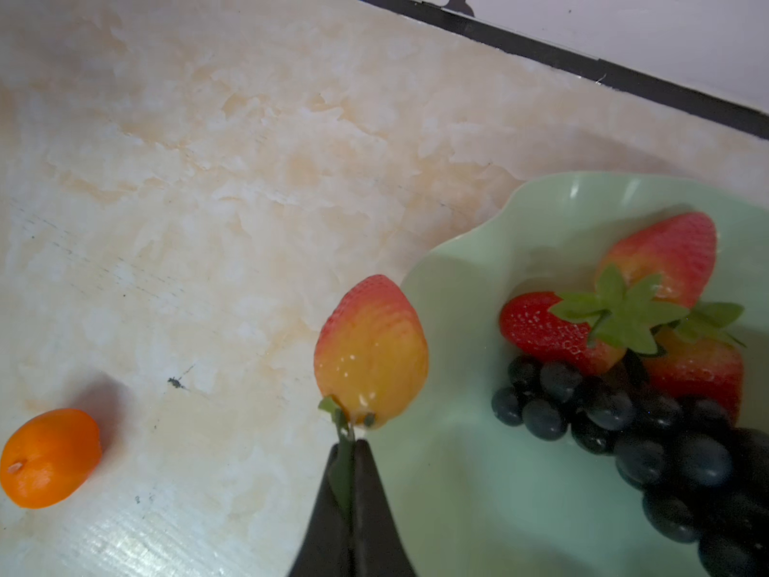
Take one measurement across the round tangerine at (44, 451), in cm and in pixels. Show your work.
Actual size ≈ 4.0 cm
Opposite edges: (21, 426), (78, 487)
Apparent size = √((78 - 21)² + (487 - 426)²) = 83 px
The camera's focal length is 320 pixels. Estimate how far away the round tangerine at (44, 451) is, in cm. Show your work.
Distance = focal length · actual size / apparent size = 320 · 4.0 / 83 = 15.4 cm
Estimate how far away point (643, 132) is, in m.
0.22
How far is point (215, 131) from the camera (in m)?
0.23
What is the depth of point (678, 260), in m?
0.13
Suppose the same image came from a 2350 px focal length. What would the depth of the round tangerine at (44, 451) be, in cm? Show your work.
Distance = focal length · actual size / apparent size = 2350 · 4.0 / 83 = 113.3 cm
